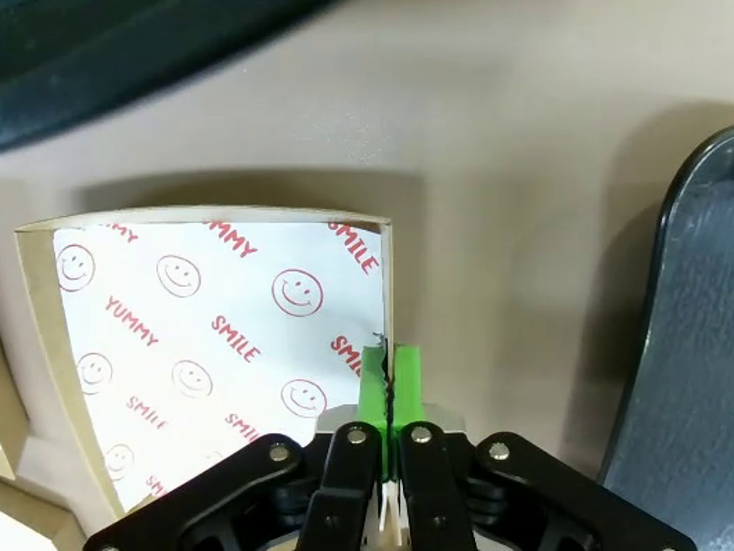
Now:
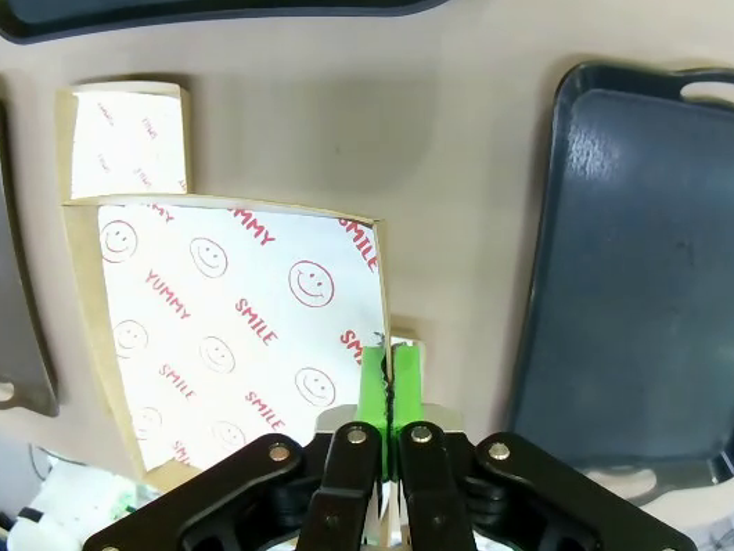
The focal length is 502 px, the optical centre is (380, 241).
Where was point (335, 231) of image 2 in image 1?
moved
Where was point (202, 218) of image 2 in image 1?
moved
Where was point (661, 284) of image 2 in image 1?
out of view
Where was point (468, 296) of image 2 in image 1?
hidden
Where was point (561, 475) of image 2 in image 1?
on the gripper
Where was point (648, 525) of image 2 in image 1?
on the gripper
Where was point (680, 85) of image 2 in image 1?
out of view
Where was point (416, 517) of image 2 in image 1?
on the gripper
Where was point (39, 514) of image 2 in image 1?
out of view
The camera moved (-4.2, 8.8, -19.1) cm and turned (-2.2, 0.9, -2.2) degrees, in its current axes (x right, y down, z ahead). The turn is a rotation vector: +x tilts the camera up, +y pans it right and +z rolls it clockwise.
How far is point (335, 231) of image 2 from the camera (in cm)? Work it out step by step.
Match in image 1: it moved, so can't triangulate
Depth by eye ≈ 14.4 cm
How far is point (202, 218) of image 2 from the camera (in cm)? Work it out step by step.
Match in image 1: it moved, so can't triangulate
Depth by eye ≈ 15.2 cm
